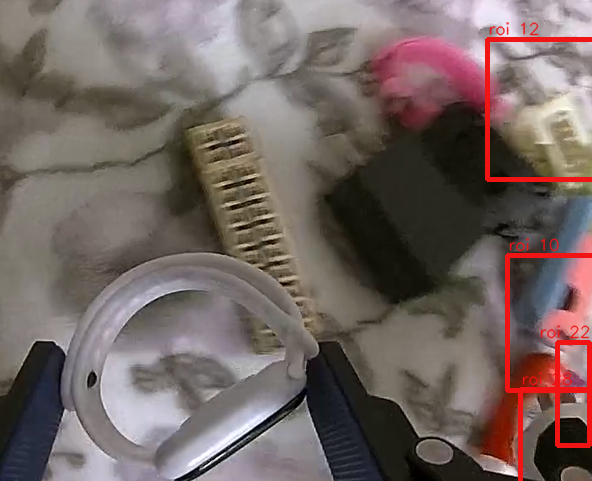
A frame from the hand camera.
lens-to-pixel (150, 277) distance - 4.7 inches
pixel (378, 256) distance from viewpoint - 7.5 inches
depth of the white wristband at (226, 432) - 4.3 inches
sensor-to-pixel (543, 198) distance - 8.4 inches
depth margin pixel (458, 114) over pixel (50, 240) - 1.6 inches
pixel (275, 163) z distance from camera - 7.8 inches
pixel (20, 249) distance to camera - 6.1 inches
